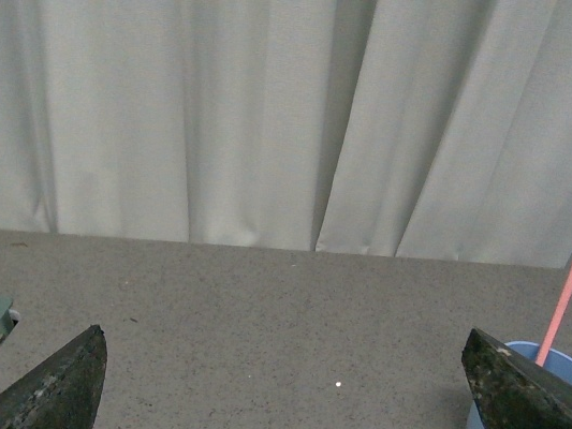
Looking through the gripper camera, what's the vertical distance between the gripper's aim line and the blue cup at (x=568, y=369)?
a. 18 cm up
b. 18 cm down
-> b
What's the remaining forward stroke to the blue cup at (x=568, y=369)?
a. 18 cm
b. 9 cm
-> a
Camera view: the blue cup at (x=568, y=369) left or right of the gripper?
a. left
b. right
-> b
